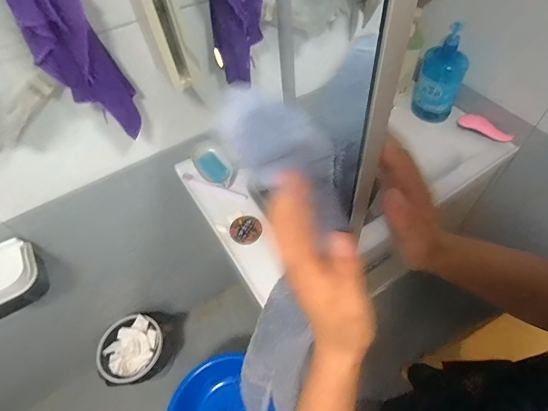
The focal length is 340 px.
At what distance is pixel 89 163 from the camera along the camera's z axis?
0.780 m

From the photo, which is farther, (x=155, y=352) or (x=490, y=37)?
(x=155, y=352)

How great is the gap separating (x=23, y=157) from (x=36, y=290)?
31.8 cm

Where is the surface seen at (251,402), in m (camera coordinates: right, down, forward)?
(-0.031, 0.292, 0.502)

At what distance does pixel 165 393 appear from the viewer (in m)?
1.376

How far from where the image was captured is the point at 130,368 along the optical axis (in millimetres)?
1145

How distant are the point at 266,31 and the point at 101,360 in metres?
1.132

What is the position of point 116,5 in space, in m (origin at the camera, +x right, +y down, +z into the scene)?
(-0.269, -0.345, 0.602)

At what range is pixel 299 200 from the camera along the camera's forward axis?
223 mm

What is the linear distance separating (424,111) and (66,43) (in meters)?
0.841

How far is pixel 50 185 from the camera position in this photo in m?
0.767

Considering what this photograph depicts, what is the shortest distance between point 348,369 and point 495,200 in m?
0.887

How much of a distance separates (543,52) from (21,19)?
98.3 cm

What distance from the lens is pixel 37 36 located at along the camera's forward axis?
0.537 m

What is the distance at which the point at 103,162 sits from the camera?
796mm

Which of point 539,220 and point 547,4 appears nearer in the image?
point 547,4

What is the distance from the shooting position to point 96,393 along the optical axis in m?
1.261

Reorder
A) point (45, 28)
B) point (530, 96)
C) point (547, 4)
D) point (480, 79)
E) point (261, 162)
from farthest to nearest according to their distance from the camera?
point (480, 79) > point (530, 96) > point (547, 4) > point (45, 28) > point (261, 162)

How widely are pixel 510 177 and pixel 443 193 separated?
0.178m

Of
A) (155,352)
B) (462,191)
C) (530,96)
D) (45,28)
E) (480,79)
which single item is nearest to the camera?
(45,28)

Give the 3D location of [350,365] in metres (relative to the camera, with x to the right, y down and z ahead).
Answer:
(0.059, 0.122, 0.253)

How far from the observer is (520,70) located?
0.772 m

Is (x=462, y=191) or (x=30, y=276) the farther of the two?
(x=462, y=191)
